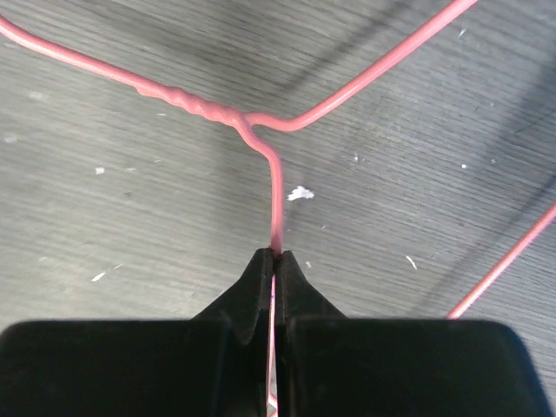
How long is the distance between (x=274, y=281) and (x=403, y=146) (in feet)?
0.254

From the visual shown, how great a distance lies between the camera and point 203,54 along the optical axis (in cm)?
13.1

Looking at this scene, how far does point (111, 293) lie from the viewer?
18.5cm

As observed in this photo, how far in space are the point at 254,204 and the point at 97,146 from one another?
6.6cm

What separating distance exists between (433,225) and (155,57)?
0.132 meters

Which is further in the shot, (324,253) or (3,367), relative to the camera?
(324,253)

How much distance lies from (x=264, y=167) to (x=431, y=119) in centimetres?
6.7

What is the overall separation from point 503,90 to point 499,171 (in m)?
0.033

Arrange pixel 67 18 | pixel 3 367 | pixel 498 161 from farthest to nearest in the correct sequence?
pixel 498 161
pixel 67 18
pixel 3 367

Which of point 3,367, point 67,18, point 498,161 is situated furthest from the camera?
point 498,161

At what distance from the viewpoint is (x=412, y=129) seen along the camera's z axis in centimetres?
14.5

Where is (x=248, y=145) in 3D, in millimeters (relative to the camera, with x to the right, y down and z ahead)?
(-11, -25, 148)

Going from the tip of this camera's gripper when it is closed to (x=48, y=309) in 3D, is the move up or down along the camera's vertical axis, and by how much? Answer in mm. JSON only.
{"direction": "down", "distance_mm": 32}

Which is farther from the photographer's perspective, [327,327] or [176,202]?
[176,202]

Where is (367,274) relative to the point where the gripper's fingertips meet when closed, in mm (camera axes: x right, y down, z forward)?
(45, 12, 31)

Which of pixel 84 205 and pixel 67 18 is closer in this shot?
pixel 67 18

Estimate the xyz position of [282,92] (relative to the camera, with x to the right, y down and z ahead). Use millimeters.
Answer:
(2, -42, 138)

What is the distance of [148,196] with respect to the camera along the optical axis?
0.159m

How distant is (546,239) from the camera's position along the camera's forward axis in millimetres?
170

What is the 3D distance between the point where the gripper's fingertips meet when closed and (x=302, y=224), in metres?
0.025

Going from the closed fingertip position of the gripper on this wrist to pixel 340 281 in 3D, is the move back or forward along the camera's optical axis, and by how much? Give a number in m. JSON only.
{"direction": "forward", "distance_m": 0.033}

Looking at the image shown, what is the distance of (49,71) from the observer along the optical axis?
0.134 metres

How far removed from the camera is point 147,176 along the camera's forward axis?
154mm

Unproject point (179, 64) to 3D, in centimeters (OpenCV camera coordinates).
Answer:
(-3.5, -5.1, 13.3)

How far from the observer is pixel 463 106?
140mm

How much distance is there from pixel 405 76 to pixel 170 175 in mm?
98

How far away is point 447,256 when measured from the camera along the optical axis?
0.175 meters
